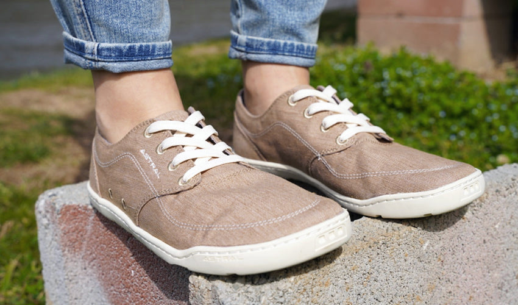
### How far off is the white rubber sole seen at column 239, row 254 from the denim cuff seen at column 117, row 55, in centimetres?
Around 24.7 centimetres.

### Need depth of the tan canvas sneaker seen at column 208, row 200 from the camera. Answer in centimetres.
Around 70.4 centimetres.

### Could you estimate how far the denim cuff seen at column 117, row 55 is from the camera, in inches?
Around 29.4 inches.

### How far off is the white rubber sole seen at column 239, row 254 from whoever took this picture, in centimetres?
Around 65.4 centimetres.

